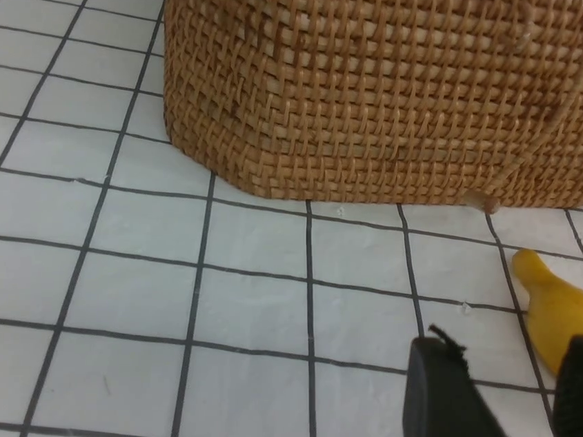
1. Distance, the spot at pixel (x=163, y=161) to the spot at pixel (x=12, y=413)?
1. 0.267 meters
2. 0.135 meters
3. 0.068 meters
2
2. What is the depth separation between the spot at pixel (x=339, y=379) and the spot at pixel (x=163, y=161), the farther of the two?
1. 0.036 meters
2. 0.105 meters
3. 0.061 meters
3
3. distance camera the spot at pixel (x=14, y=218)
1. 0.250 meters
2. 0.154 meters
1
4. is the spot at pixel (x=12, y=413) closer than 0.4 meters to the camera
1. Yes
2. No
1
